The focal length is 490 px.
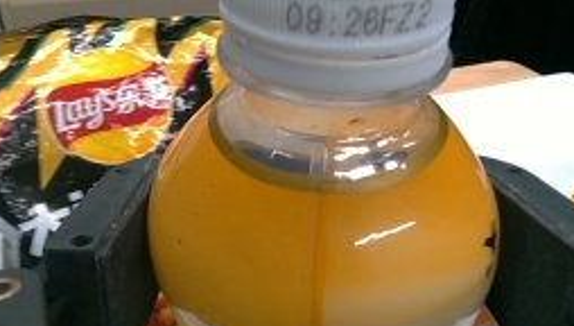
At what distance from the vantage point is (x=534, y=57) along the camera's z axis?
1620 millimetres

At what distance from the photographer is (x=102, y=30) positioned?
237 millimetres

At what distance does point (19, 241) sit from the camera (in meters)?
0.209

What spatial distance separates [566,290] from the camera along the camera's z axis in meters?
0.069

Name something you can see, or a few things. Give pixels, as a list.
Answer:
- juice bottle [322, 218]

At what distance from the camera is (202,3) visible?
1.490 m

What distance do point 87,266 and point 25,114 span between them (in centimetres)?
17.6

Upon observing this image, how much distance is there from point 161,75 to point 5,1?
4.125 feet

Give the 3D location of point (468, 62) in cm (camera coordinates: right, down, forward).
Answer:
(58.0, -32.3, 159.3)

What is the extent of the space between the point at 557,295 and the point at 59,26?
0.238 m

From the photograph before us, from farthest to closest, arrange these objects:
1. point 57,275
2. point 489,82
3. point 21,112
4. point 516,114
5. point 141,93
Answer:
point 489,82
point 516,114
point 141,93
point 21,112
point 57,275

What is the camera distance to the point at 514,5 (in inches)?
59.58

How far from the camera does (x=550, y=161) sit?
0.508 meters

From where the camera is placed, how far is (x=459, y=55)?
63.26 inches

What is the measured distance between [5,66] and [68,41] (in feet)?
0.100

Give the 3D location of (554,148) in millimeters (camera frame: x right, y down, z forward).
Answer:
(283, -16, 531)

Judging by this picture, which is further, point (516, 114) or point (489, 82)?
point (489, 82)

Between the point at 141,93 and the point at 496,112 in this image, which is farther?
the point at 496,112
